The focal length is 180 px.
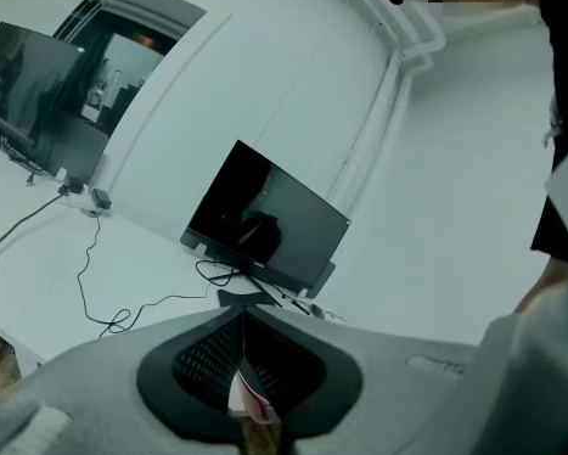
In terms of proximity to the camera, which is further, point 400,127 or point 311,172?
point 400,127

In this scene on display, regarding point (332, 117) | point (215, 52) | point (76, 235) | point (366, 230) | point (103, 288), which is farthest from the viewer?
point (366, 230)

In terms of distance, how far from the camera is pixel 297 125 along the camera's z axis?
2.934 ft

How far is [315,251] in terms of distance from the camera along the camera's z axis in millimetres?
826

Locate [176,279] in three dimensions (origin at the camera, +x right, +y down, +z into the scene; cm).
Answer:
(-30.6, 15.8, 47.1)

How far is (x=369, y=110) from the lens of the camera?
1.098m

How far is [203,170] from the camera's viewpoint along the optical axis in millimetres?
735

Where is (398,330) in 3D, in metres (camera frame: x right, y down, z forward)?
(0.637, 0.555, 0.898)

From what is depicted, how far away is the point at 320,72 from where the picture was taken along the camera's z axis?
0.875 m

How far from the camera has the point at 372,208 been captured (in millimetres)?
1349

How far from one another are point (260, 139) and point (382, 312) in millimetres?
1161

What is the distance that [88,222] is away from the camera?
0.363 metres

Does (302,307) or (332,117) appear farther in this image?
(332,117)

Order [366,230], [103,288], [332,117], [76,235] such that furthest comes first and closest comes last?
[366,230] > [332,117] > [76,235] > [103,288]

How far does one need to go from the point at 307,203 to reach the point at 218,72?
0.728 metres

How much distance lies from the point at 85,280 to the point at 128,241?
25.5 cm

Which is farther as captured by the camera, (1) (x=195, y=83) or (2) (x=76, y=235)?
(1) (x=195, y=83)

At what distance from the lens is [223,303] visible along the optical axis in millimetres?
509

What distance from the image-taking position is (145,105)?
0.526m

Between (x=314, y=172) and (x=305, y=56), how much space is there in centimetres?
67.6

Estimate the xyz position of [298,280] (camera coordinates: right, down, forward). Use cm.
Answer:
(6.9, 23.8, 82.9)

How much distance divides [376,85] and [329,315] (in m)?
1.553

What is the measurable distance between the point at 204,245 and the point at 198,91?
68.6 centimetres
